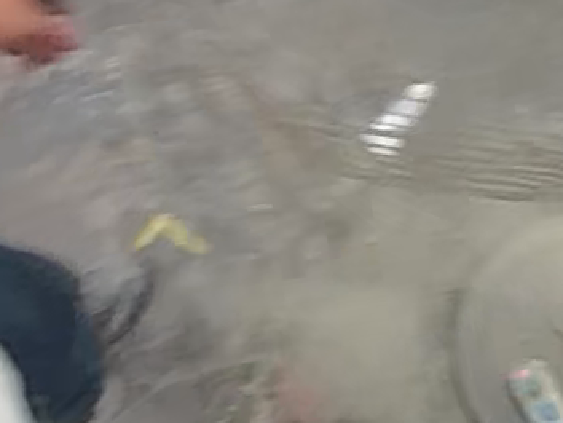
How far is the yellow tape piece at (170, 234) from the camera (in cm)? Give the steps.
Edge pixels: (133, 240), (209, 247)
Actual size: about 12.5 cm
Size in the image = sqrt((209 - 133)^2 + (247 - 240)^2) = 76 px
Focal length: about 930 px
Depth = focal length * actual size / size in the image = 930 * 12.5 / 76 = 153.0 cm
